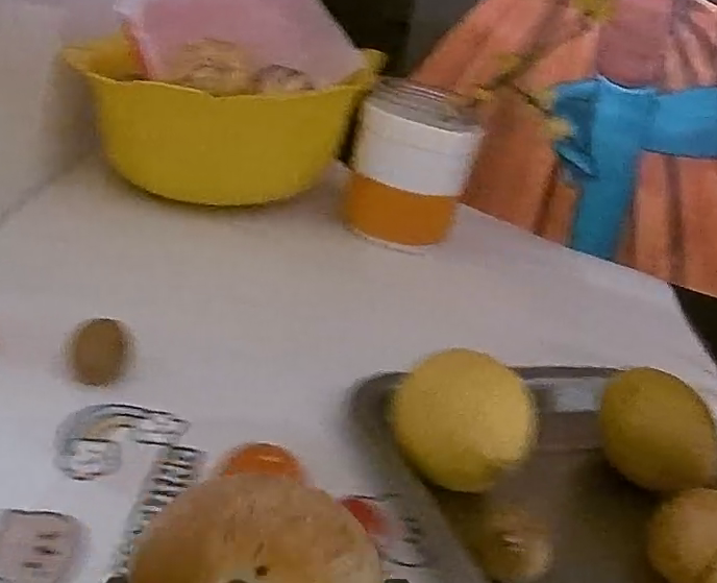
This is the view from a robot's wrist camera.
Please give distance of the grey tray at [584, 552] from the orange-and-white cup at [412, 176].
approximately 11.3 inches

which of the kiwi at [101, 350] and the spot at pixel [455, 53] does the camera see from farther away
the spot at pixel [455, 53]

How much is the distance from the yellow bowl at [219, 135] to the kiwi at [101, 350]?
approximately 7.7 inches

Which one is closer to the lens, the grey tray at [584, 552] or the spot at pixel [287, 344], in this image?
the grey tray at [584, 552]

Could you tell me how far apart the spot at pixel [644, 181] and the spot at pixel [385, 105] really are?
approximately 18.9 inches

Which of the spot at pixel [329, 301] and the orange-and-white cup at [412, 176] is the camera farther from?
the orange-and-white cup at [412, 176]

